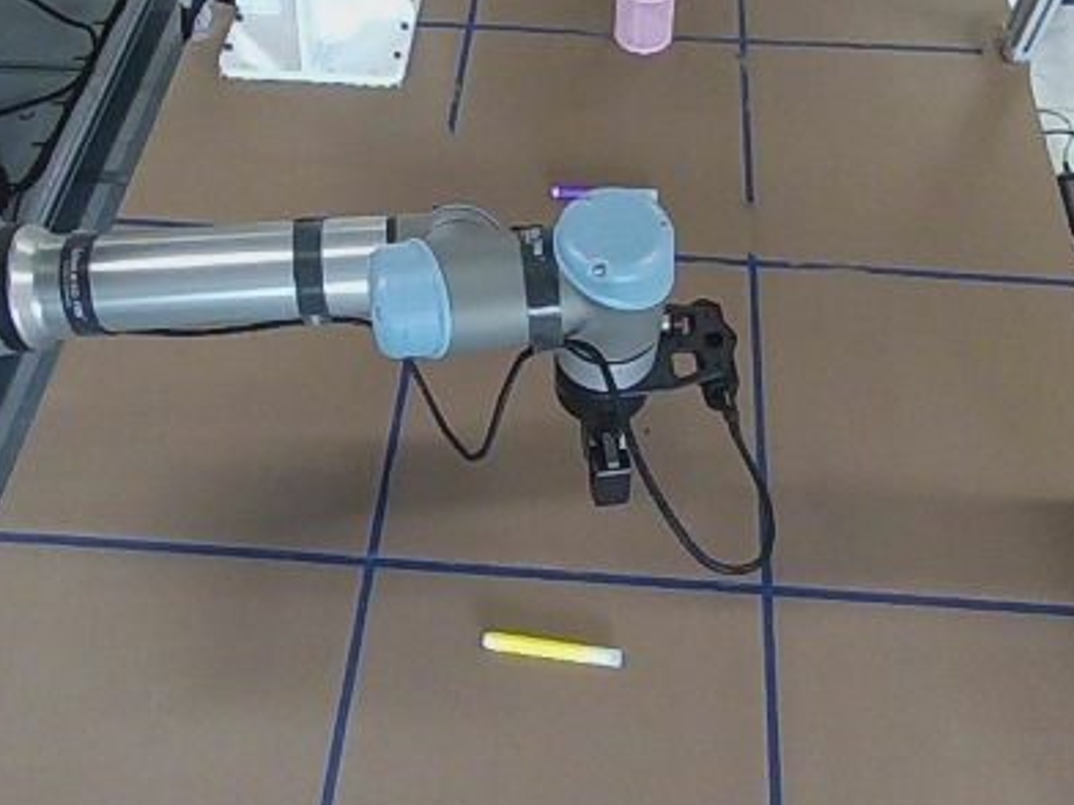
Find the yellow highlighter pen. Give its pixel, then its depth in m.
(510, 644), 0.971 m
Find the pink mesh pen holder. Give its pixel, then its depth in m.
(645, 6), 1.383 m
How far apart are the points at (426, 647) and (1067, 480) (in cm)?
69.1
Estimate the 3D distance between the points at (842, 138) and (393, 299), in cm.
90.3
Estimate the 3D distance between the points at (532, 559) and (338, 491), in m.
0.221
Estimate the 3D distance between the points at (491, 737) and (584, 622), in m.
0.136
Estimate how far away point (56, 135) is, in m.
2.337
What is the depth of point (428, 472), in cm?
108.3
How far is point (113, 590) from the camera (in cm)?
100.8
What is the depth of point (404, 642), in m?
0.980
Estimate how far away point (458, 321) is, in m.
0.627
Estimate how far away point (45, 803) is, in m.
0.900
